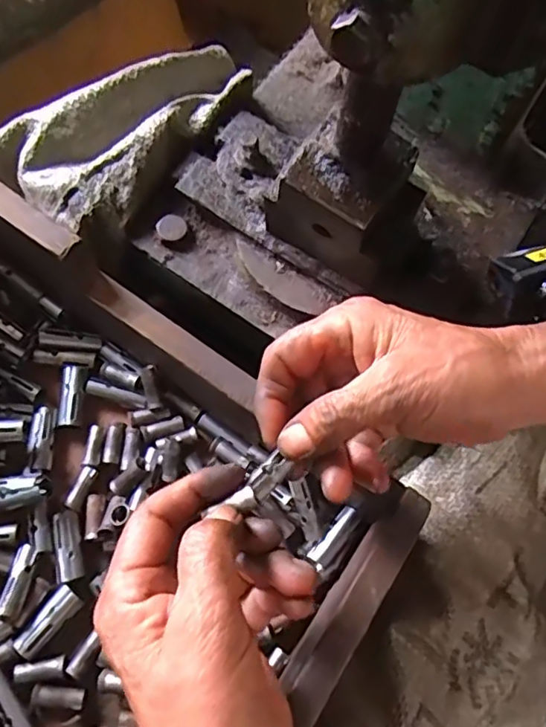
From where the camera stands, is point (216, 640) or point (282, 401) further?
point (282, 401)

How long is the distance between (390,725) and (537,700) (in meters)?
0.092

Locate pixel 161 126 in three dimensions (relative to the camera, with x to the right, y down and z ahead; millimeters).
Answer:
(-69, -147, 358)

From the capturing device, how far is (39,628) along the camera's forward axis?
29.3 cm

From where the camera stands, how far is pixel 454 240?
1.177 feet

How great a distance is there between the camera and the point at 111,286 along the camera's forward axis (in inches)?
12.75

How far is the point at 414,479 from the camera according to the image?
1.159 ft

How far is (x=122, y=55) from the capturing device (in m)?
0.614

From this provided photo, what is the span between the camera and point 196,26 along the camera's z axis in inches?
26.10

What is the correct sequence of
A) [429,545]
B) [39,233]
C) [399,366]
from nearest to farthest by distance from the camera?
[399,366], [39,233], [429,545]

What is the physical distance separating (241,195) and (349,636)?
25.2 centimetres

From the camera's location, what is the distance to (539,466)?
0.358m

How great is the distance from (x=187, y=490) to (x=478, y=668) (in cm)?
20.3

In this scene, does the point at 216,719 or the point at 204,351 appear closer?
the point at 216,719

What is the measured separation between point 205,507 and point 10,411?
0.153m

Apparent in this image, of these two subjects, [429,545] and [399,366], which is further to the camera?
[429,545]

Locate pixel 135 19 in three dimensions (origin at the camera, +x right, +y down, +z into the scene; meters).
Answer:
(-0.143, -0.358, 0.599)

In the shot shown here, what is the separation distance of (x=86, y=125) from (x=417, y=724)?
0.400 meters

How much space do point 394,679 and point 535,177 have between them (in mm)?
330

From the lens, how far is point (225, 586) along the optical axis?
0.683 ft

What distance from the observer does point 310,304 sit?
0.343m

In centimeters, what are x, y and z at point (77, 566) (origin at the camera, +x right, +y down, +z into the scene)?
(-10.4, 10.8, 30.6)

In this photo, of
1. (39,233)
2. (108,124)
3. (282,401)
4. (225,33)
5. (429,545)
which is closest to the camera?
(282,401)
